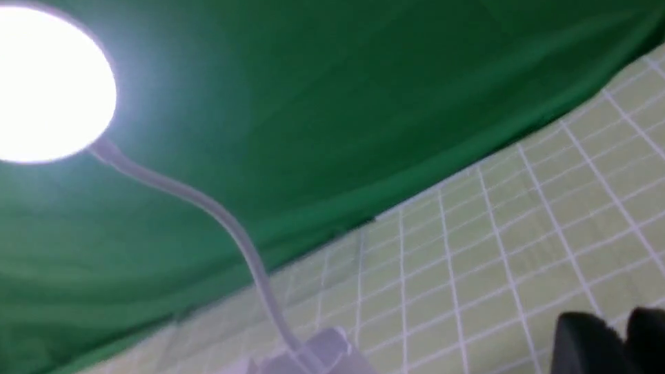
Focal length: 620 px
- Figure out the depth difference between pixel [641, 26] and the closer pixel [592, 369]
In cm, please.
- 52.6 cm.
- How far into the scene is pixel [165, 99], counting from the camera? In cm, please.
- 68.2 cm.
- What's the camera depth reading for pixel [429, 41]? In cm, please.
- 63.2 cm.
